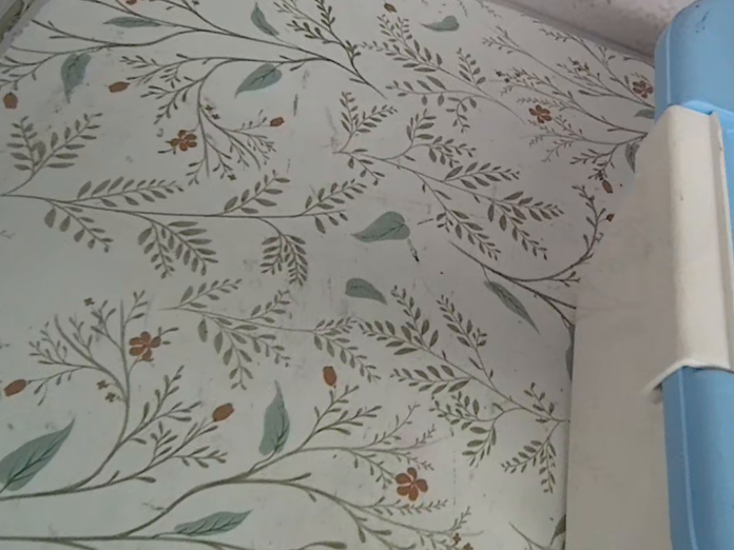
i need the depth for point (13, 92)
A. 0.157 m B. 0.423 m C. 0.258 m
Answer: B
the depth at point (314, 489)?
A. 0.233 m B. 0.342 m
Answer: B
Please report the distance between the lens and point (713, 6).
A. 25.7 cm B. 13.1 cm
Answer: A
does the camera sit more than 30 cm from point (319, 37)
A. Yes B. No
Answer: A
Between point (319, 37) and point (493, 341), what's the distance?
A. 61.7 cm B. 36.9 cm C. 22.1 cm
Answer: C
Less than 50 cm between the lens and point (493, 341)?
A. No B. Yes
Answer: B
